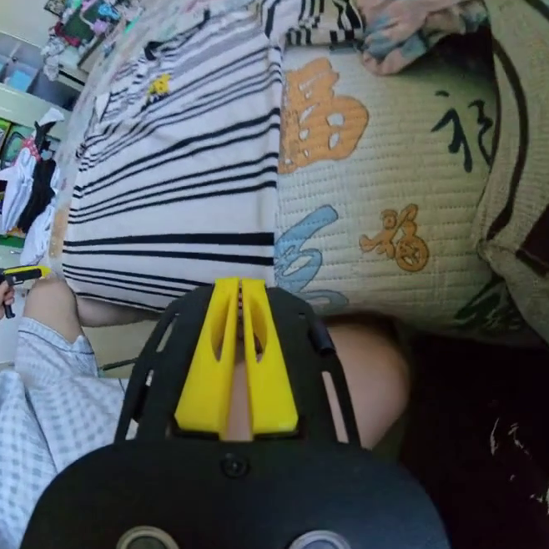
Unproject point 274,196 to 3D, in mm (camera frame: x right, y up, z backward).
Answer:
(1, 71, -210)

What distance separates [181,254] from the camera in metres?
0.26

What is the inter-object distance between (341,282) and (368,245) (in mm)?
36

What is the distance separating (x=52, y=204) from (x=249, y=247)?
0.73 meters

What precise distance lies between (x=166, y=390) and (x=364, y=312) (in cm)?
18.5

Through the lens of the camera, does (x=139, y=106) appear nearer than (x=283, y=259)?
No

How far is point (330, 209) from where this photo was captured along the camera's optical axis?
0.19 metres

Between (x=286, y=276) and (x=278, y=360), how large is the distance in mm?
132

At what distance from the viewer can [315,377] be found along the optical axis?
7.1cm

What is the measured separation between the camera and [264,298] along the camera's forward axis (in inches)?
4.06

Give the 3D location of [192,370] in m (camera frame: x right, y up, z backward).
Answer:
(-0.026, -0.031, -0.068)

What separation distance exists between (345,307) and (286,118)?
0.19 meters

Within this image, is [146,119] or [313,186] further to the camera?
[146,119]

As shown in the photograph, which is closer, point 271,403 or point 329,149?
point 271,403

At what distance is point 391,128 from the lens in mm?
176

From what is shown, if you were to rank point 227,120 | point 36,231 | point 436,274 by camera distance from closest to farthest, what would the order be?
1. point 436,274
2. point 227,120
3. point 36,231

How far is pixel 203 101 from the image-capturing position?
0.27 m

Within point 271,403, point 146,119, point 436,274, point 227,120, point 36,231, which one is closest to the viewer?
point 271,403

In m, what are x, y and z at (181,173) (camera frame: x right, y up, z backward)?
(-0.112, 0.128, -0.263)

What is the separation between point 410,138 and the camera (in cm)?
17.0

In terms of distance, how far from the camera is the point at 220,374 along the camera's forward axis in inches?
2.72

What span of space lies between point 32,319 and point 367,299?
0.60 m

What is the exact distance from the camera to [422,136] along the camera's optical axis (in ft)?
0.54
